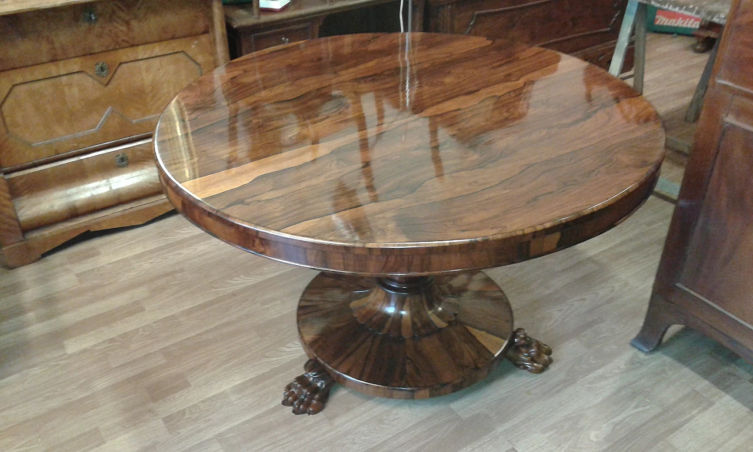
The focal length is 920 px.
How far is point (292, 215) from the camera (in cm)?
187.7
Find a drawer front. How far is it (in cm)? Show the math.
Position in the image: (83, 183)
Endpoints: (13, 203), (155, 166)
Apparent span = √((155 − 13)² + (203 − 166)²) = 147 px
Physical span ≈ 47.5 cm
Depth = focal length × physical span ÷ apparent span = 920 × 47.5 ÷ 147 = 297.3 cm
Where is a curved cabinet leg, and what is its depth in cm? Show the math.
Position in the image: (654, 325)
Endpoints: (642, 351), (666, 301)
Apparent span = √((666 − 642)² + (351 − 301)²) = 55 px
Physical span ≈ 15.2 cm
Depth = focal length × physical span ÷ apparent span = 920 × 15.2 ÷ 55 = 254.3 cm
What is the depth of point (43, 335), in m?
2.67
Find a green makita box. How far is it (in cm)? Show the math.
Position in the image: (671, 22)
Endpoints: (646, 18), (699, 26)
Apparent span = √((699 − 646)² + (26 − 18)²) = 54 px
Physical span ≈ 27.8 cm
Depth = focal length × physical span ÷ apparent span = 920 × 27.8 ÷ 54 = 473.6 cm
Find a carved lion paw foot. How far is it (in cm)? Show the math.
Position in the image: (309, 389)
Endpoints: (293, 413), (324, 368)
Apparent span = √((324 − 293)² + (413 − 368)²) = 55 px
Physical span ≈ 14.3 cm
Depth = focal length × physical span ÷ apparent span = 920 × 14.3 ÷ 55 = 239.2 cm
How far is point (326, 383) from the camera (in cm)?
242.9
